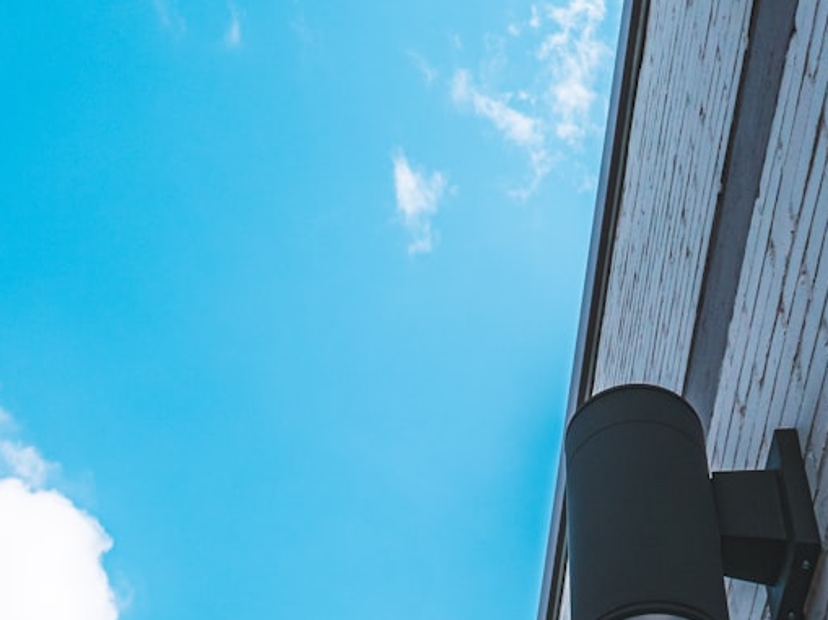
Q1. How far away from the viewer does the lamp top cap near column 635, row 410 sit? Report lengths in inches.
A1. 63.8 in

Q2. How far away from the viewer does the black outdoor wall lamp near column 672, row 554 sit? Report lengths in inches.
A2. 58.3 in

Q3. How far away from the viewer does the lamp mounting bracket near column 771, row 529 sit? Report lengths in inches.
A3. 63.1 in

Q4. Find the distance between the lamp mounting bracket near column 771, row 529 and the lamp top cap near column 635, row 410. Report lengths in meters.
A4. 0.146 m

